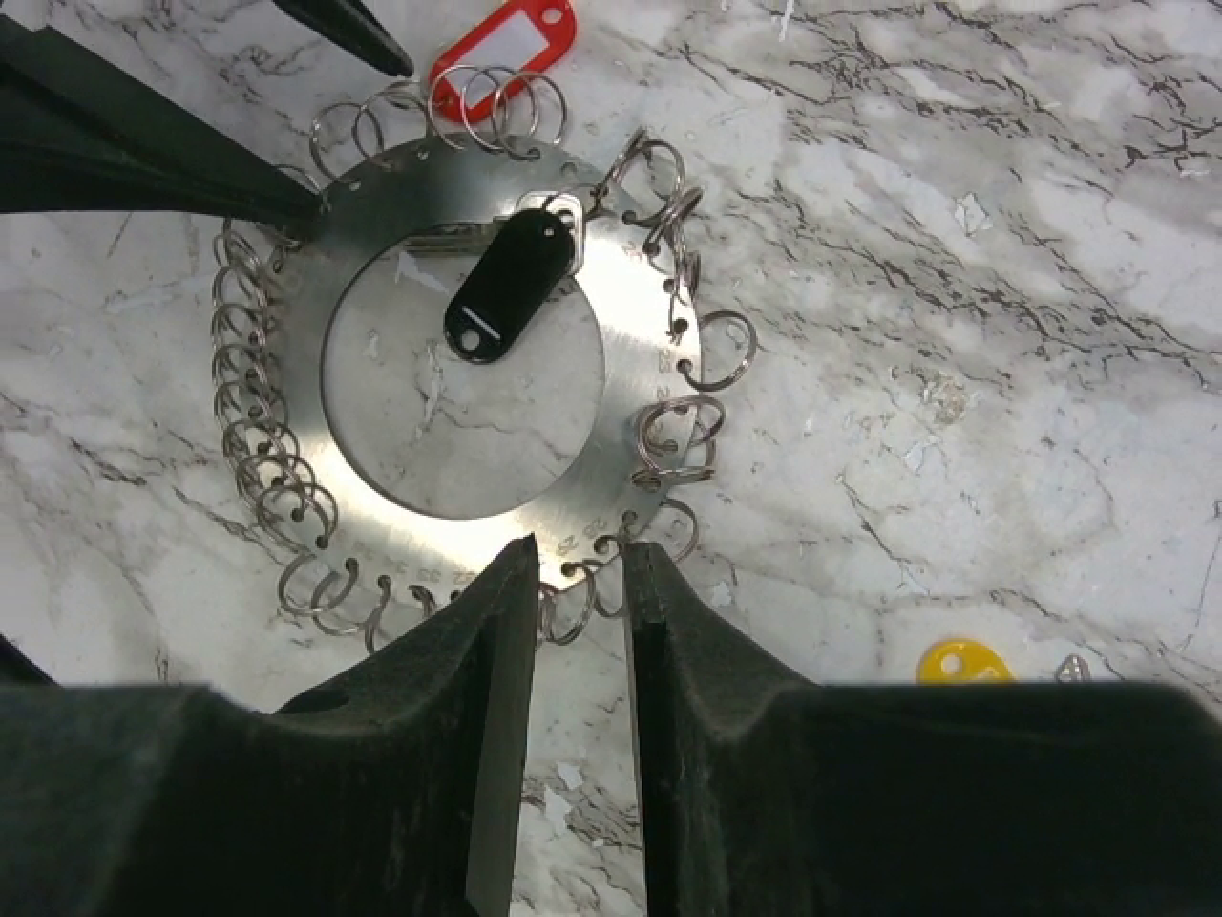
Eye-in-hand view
In the wrist camera image, does the red tag at (527, 33) need to be moved right or left to be at the yellow tag at (951, 660)? -> right
In the camera view, which way is the yellow tag at (951, 660) from the black-tagged key: left or right? -> right
Is the black-tagged key narrow enough to fit between fingers that open to 0.009 m? -> no
Where is the yellow tag at (951, 660) vertically in the frame compared to the black-tagged key, up or down? -> down
